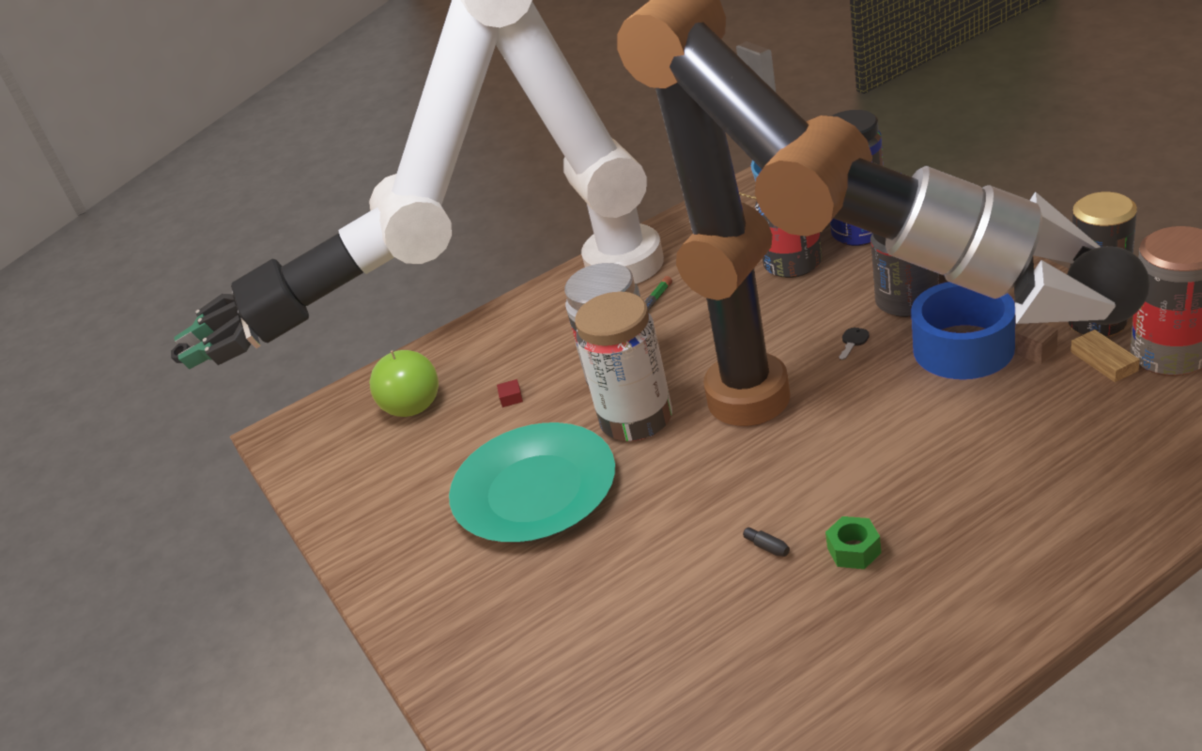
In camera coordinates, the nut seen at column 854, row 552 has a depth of 0.95 meters.
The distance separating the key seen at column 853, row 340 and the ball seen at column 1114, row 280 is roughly 0.38 meters.
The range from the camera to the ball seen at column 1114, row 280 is 0.83 meters.
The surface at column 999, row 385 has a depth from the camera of 1.10 meters.
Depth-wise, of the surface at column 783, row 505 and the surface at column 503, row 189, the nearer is the surface at column 783, row 505.
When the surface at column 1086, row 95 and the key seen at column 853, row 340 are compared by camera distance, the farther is the surface at column 1086, row 95.
